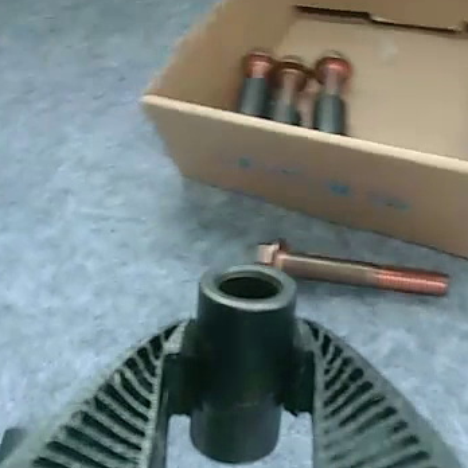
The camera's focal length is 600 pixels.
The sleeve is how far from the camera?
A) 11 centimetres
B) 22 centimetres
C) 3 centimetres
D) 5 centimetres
A
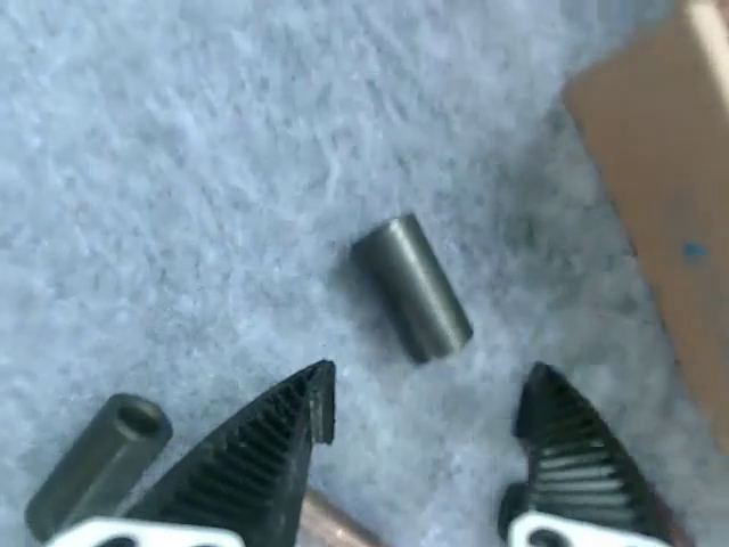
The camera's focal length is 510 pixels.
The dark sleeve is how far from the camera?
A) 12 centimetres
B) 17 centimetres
A
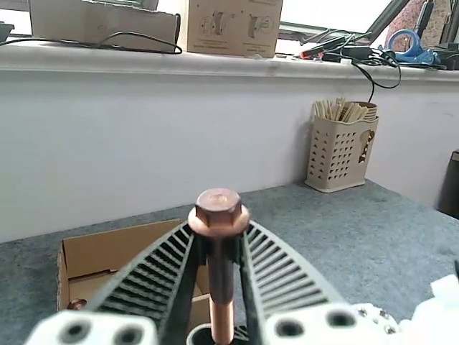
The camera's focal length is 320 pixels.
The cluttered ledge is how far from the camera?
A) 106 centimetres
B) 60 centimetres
B
